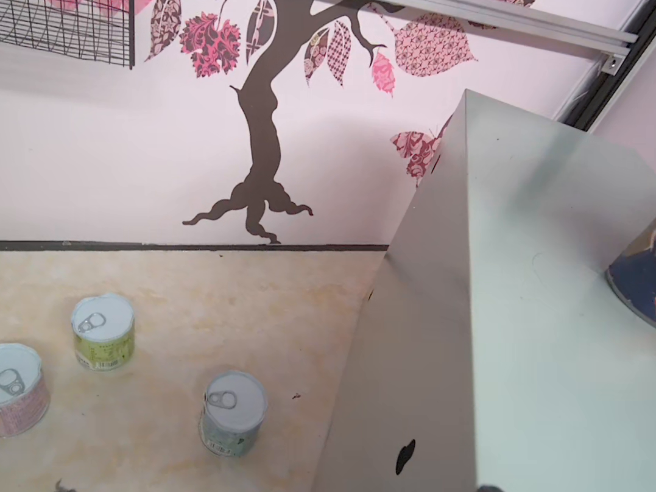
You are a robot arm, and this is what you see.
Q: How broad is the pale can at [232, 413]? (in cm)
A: 6.8 centimetres
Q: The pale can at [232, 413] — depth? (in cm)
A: 46.2 centimetres
